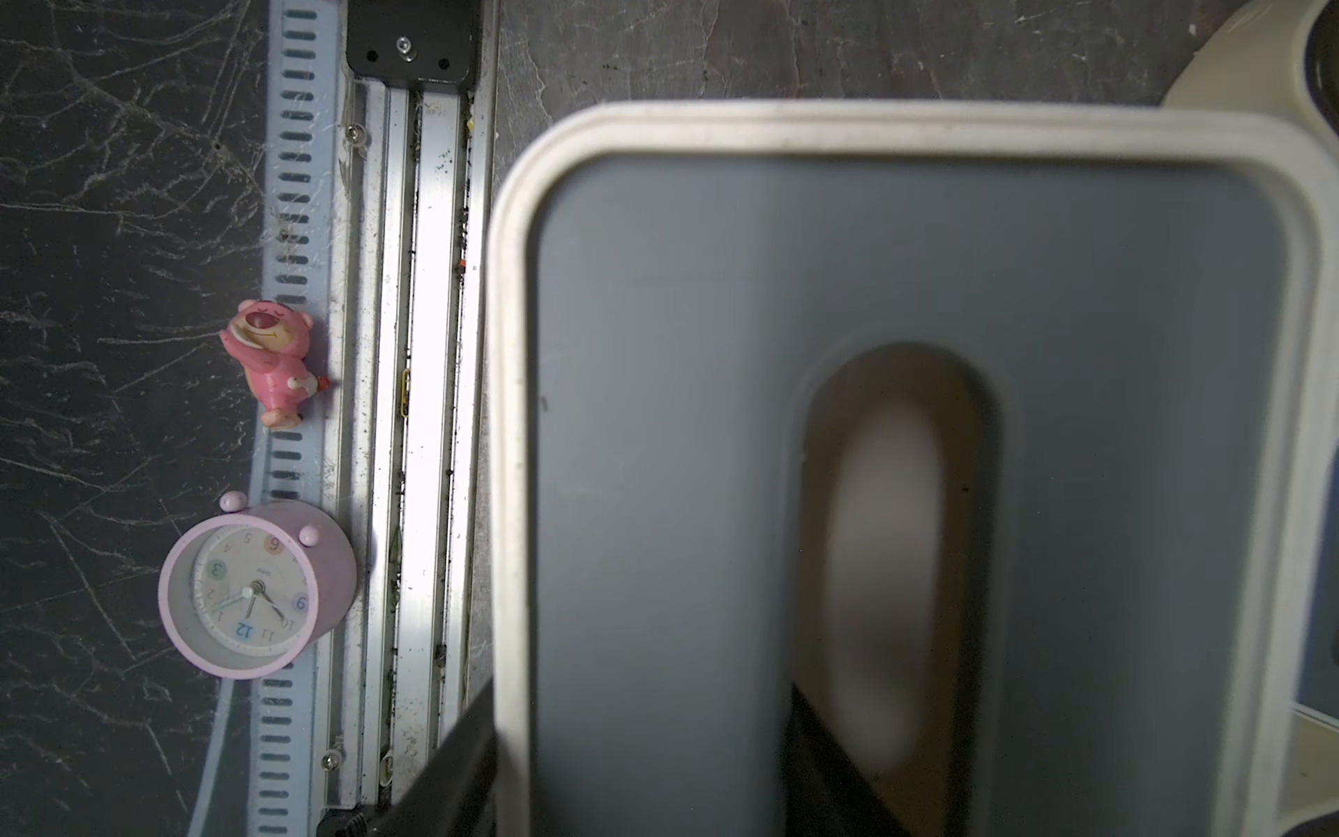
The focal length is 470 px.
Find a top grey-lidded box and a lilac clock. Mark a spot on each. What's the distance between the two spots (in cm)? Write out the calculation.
Top grey-lidded box: pixel (1104, 251), depth ≈ 6.6 cm
Lilac clock: pixel (258, 579), depth ≈ 25.9 cm
Gap across the image ≈ 29.8 cm
Depth gap = 25.9 - 6.6 = 19.3 cm
Total distance = sqrt(gap across the image^2 + depth gap^2) = sqrt(29.8^2 + 19.3^2) = 35.5 cm
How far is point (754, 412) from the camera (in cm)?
6.9
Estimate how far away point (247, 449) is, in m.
0.279
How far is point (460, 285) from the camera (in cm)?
28.5
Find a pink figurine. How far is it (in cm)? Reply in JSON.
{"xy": [267, 335], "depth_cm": 24.6}
